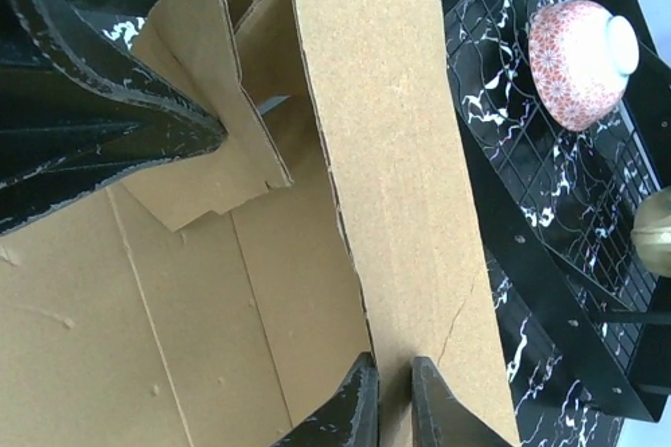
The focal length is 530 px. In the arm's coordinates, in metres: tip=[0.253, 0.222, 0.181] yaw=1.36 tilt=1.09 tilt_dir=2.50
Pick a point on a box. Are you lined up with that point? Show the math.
Box: at (172, 315)
Going straight down, the gripper lands at: (391, 355)
Gap right in the picture ≈ -0.012 m
Gap up in the picture ≈ 0.014 m
Picture right, in the arm's axes = (cos(yaw), sin(yaw)) = (cos(1.36), sin(1.36)) = (0.209, 0.978)
Picture up, in the arm's axes = (-sin(yaw), cos(yaw)) = (-0.978, 0.209)
Move = gap right * picture right + gap up * picture up = -0.012 * (0.209, 0.978) + 0.014 * (-0.978, 0.209) = (-0.016, -0.009) m
New position = tip + move = (0.253, 0.222) + (-0.016, -0.009) = (0.237, 0.213) m
Distance to move = sqrt((-0.016)^2 + (-0.009)^2) = 0.018 m
Lined up (within 0.02 m)? 0.018 < 0.02, so yes
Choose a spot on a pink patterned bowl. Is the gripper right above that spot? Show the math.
Pink patterned bowl: at (582, 46)
Going straight down, the gripper lands at: (391, 355)
Gap right in the picture ≈ 0.294 m
Gap up in the picture ≈ 0.239 m
Picture right, in the arm's axes = (cos(yaw), sin(yaw)) = (cos(1.36), sin(1.36)) = (0.209, 0.978)
Picture up, in the arm's axes = (-sin(yaw), cos(yaw)) = (-0.978, 0.209)
Move = gap right * picture right + gap up * picture up = 0.294 * (0.209, 0.978) + 0.239 * (-0.978, 0.209) = (-0.172, 0.337) m
New position = tip + move = (0.253, 0.222) + (-0.172, 0.337) = (0.081, 0.559) m
Distance to move = sqrt((-0.172)^2 + 0.337^2) = 0.378 m
Lined up (within 0.02 m)? 0.378 >= 0.02, so no
